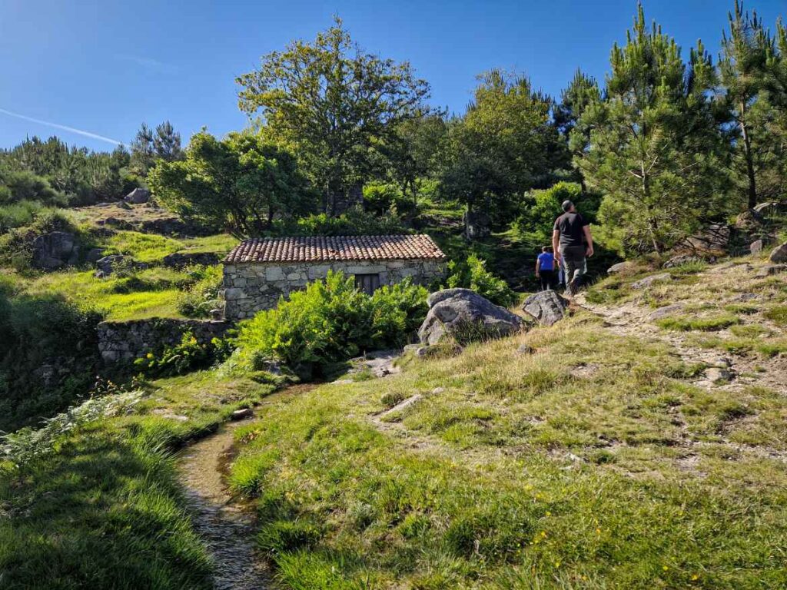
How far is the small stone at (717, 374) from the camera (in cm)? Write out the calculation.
Endpoints: (704, 375), (734, 375)
Real span ≈ 38.1 cm
Span in the image = 734 - 704 = 30 px
Focal length ≈ 400 px
Depth = focal length * real span / span in the image = 400 * 38.1 / 30 = 508.0 cm
